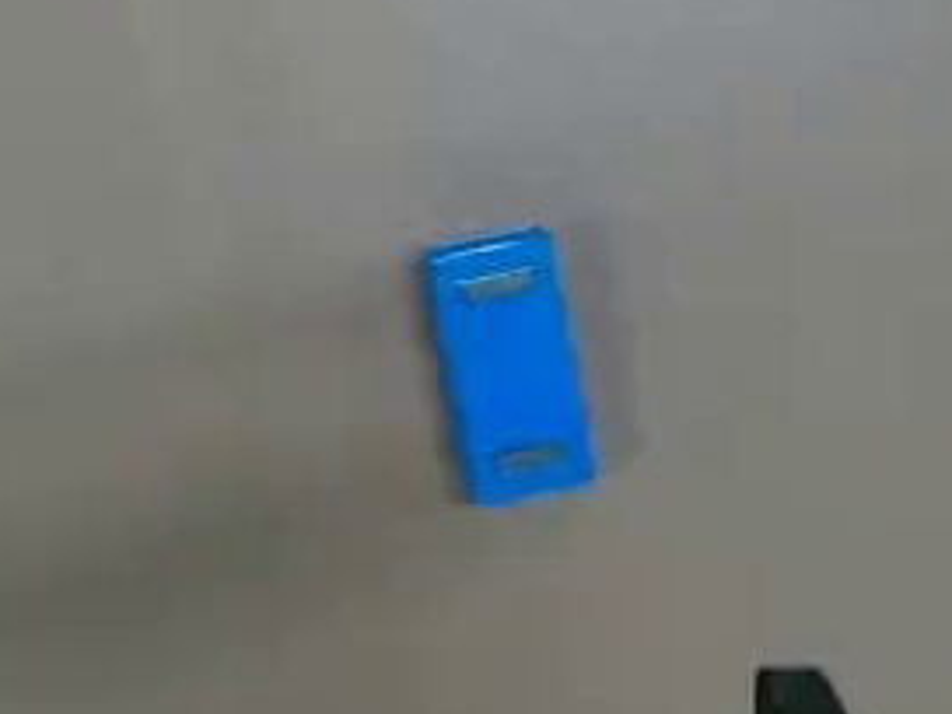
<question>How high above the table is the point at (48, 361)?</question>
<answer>It's 0.0 cm up.</answer>
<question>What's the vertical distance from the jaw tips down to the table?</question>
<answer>I'd estimate 42.3 cm.</answer>
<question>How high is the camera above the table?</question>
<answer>It's 57.5 cm up.</answer>
